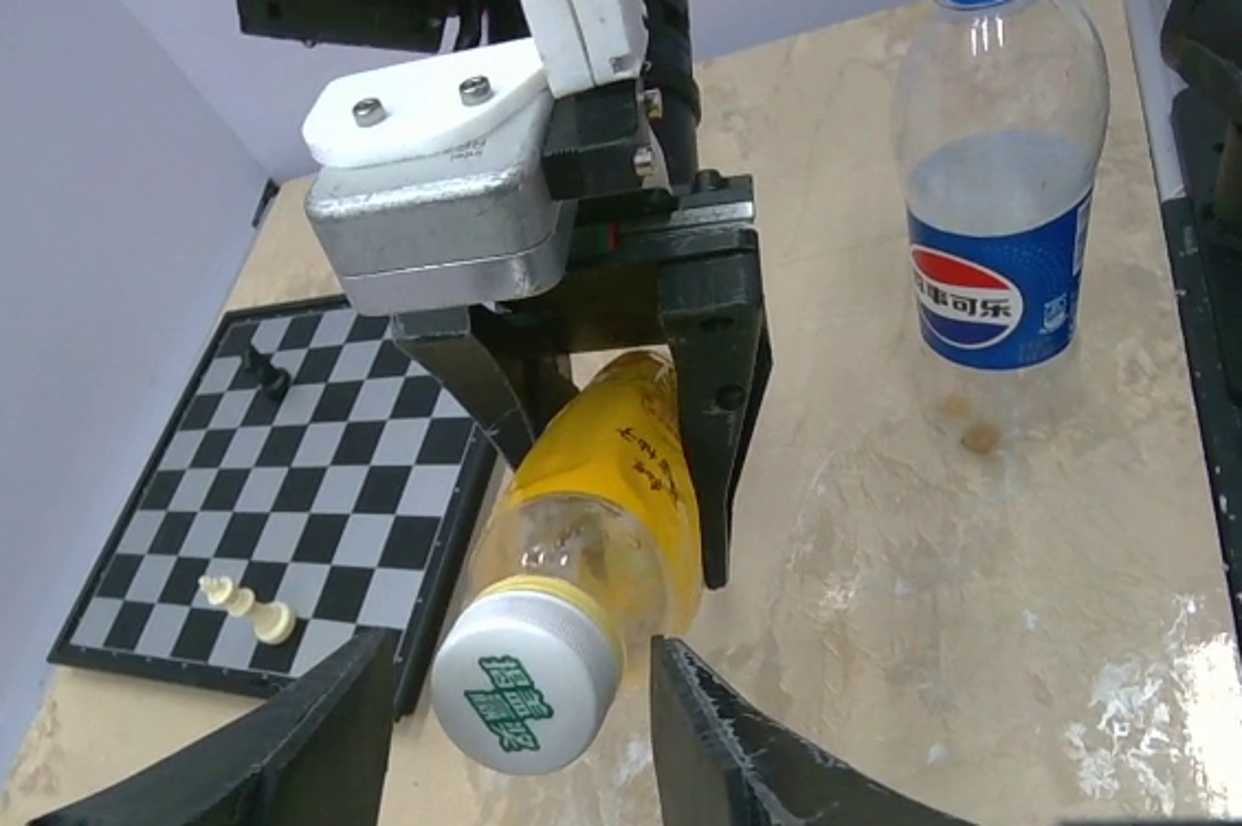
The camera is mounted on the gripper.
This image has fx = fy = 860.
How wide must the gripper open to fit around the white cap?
approximately 3.0 cm
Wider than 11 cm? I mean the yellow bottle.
no
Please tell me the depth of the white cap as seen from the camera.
approximately 14.4 cm
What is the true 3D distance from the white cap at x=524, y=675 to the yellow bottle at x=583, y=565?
approximately 2.8 cm
